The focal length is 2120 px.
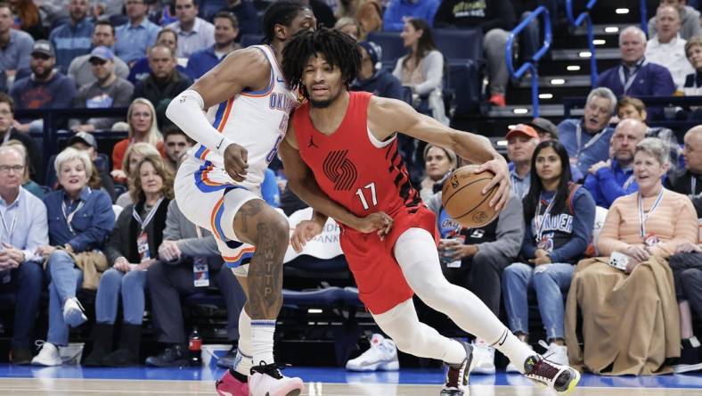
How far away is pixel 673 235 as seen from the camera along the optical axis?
547 inches

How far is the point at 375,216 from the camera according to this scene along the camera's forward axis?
9374 millimetres

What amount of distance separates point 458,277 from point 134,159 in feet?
9.77

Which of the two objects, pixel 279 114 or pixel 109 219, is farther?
pixel 109 219

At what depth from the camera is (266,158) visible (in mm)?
9711

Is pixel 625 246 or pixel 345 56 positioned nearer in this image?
pixel 345 56

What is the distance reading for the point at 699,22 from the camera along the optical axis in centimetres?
1990

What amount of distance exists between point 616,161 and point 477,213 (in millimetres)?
6638

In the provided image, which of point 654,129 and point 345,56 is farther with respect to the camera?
point 654,129

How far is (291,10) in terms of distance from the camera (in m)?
9.88

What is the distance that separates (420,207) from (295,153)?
65 cm

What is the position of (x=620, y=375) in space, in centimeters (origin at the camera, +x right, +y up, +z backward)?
(167, -109, -1314)

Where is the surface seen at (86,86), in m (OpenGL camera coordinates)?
(-2.55, 1.08, -20.49)

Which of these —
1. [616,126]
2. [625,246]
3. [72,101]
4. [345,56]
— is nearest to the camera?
[345,56]

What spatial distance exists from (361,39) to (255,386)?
1193 cm

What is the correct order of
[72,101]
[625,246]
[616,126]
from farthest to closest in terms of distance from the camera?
1. [72,101]
2. [616,126]
3. [625,246]

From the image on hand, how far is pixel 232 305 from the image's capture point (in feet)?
47.2

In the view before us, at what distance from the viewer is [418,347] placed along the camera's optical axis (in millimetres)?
9634

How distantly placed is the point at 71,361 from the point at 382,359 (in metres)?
2.46

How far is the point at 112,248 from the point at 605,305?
3.94m

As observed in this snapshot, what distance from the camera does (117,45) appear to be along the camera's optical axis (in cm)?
2306

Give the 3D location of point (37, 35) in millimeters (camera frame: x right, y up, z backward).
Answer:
(-3675, 1908, -24931)

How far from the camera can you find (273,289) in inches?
348
